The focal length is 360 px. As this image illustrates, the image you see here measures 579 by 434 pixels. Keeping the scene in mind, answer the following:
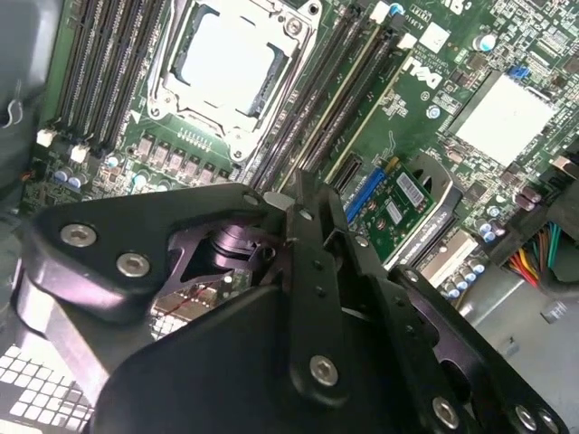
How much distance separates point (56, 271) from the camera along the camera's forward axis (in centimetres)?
6.5

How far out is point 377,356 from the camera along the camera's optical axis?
0.268ft

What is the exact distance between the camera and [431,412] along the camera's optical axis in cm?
6.4

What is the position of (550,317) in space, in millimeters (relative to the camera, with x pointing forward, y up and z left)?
(220, -64, -163)

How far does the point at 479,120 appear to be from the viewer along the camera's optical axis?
0.210 meters

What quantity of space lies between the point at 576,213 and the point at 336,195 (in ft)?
0.503

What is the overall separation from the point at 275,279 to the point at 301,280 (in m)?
0.016

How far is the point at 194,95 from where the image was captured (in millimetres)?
208

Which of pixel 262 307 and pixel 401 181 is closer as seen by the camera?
pixel 262 307

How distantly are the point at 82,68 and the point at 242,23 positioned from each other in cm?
9.7

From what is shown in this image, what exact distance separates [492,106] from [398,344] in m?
0.184

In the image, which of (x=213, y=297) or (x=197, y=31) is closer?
(x=197, y=31)

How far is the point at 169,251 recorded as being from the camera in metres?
0.085

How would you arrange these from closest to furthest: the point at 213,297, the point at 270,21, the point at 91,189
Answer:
1. the point at 270,21
2. the point at 91,189
3. the point at 213,297

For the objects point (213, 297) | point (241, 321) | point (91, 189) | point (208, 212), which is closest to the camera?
point (241, 321)

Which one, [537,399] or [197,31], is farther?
[197,31]

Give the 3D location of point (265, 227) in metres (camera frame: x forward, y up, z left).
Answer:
(0.122, -0.004, 0.008)

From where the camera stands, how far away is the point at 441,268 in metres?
0.259

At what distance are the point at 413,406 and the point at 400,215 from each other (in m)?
0.136

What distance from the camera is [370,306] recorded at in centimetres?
9.6

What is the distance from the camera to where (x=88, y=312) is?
67 millimetres

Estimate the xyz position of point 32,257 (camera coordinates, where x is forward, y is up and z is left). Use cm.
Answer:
(6.7, -0.8, 4.8)
